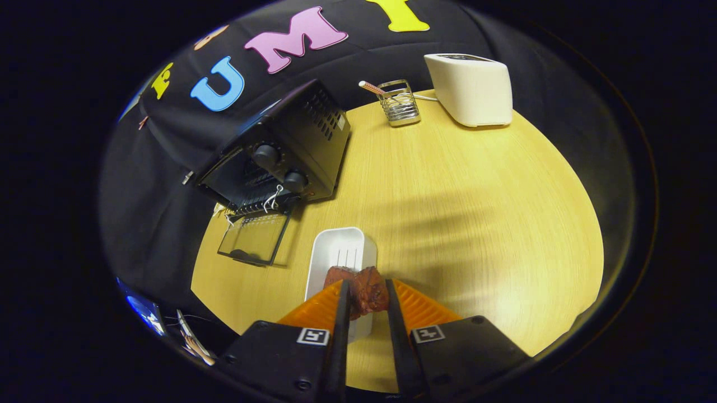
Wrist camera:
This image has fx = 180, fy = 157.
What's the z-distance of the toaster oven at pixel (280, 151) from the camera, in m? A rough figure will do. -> Roughly 0.22 m.
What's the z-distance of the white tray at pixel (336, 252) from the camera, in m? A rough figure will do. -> Roughly 0.25 m.
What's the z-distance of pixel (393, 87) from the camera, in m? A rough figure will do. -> Roughly 0.55 m.
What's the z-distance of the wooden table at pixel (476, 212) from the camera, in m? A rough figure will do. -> Roughly 0.21 m.
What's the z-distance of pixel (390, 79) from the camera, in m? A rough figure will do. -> Roughly 0.52 m.
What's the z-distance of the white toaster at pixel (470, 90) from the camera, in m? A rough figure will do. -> Roughly 0.19 m.
